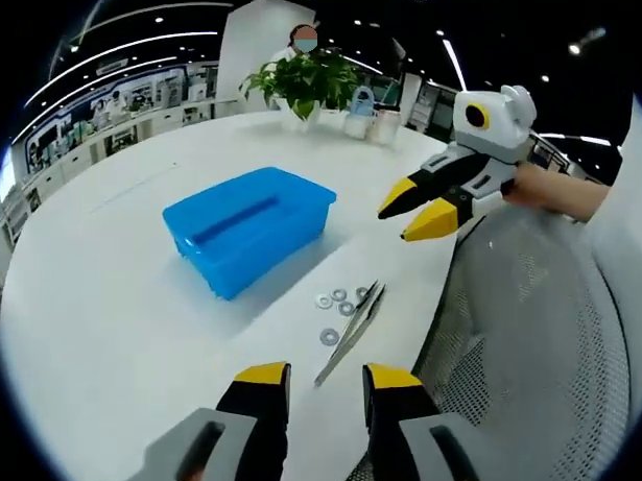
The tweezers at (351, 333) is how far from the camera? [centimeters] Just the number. 17.8
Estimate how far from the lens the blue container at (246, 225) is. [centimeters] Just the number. 26.8
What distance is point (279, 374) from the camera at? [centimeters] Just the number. 8.7
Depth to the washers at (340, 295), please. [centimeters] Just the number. 20.9
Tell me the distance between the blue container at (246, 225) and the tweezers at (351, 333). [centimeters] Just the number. 18.0
